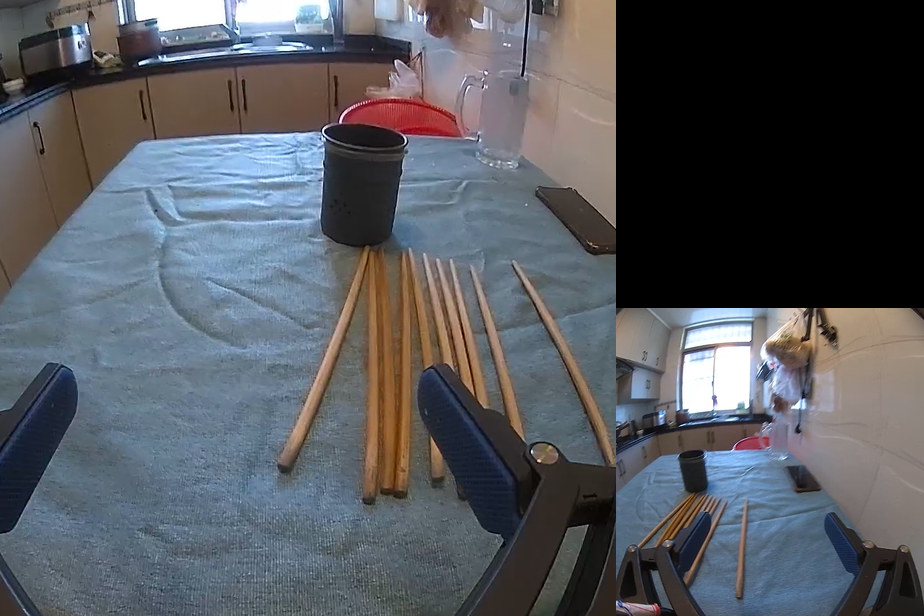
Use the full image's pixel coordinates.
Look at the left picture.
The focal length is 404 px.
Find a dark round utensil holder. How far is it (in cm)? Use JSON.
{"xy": [361, 184], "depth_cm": 34.4}
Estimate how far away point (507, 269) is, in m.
0.330
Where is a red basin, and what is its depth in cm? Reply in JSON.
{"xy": [400, 119], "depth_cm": 104.8}
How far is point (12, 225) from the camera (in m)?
1.169
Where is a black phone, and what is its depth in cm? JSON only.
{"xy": [581, 219], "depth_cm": 38.2}
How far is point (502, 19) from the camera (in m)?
0.619
